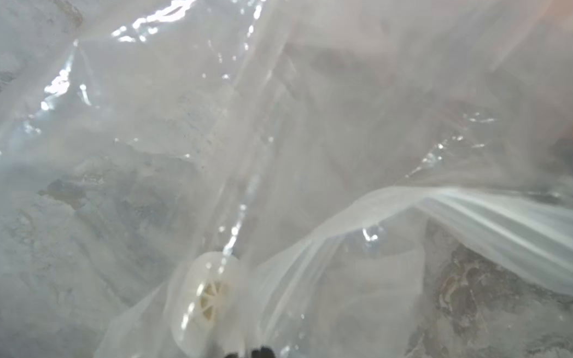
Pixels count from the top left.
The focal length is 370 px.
Depth-wise, of the point at (52, 292) and the point at (442, 332), the nearer is the point at (52, 292).
distance from the point at (420, 273) to the point at (121, 308) is roughly 7.3 in
Looking at the point at (449, 271) and the point at (74, 233), the one further back is the point at (449, 271).
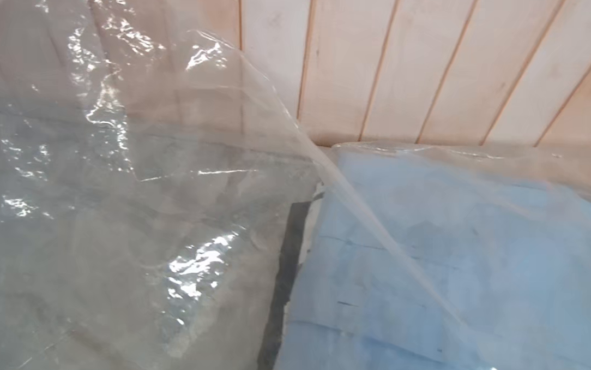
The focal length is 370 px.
Depth-wise, of the point at (46, 321) and the point at (337, 69), the nearer is the point at (46, 321).
distance from the point at (212, 355) to the point at (561, 156) is roughly 16.6 in
Looking at the point at (423, 51) and the point at (0, 302), the one further back is the point at (423, 51).
